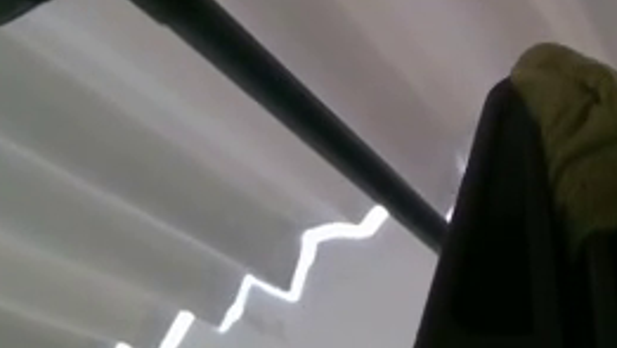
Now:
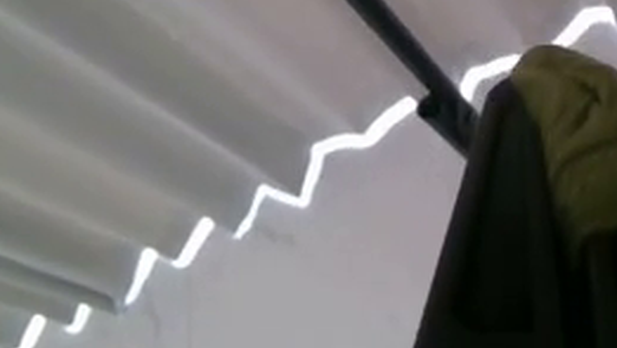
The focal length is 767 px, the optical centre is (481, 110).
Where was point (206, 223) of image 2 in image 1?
[187, 317]
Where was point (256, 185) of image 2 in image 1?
[242, 278]
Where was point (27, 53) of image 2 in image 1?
out of view
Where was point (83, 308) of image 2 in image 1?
out of view
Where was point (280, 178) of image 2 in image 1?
[267, 273]
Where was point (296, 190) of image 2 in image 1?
[285, 283]
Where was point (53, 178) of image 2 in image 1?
[21, 276]
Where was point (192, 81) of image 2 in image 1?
[176, 173]
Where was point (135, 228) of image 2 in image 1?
[111, 325]
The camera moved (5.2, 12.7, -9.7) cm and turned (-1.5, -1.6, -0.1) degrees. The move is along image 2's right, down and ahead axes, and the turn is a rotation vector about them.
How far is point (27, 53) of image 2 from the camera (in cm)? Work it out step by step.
In image 1: out of view, so can't triangulate
Depth by eye: about 127.5 cm
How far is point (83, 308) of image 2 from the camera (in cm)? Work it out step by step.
In image 1: out of view, so can't triangulate
Depth by eye: about 177.1 cm
